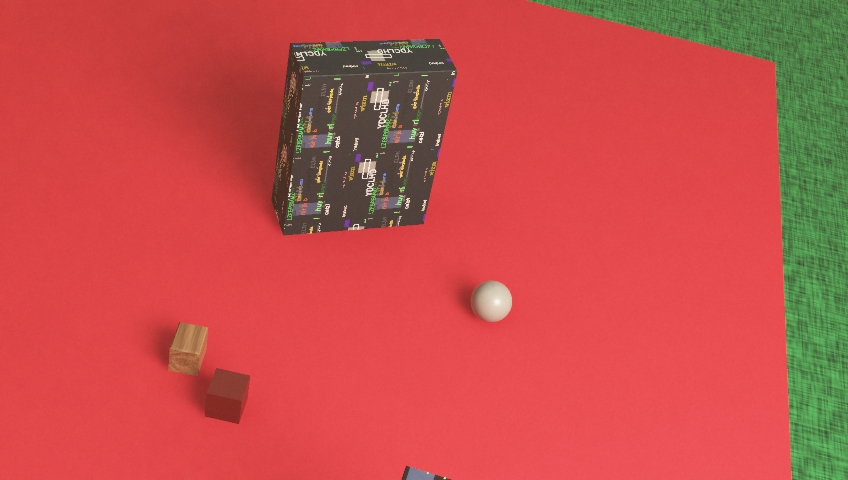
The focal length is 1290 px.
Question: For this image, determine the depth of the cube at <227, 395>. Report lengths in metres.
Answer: About 1.2 m.

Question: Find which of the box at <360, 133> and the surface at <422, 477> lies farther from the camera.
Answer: The box at <360, 133>.

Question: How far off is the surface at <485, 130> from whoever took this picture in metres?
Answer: About 1.6 m.

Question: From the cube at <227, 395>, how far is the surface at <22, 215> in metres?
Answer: About 0.3 m.

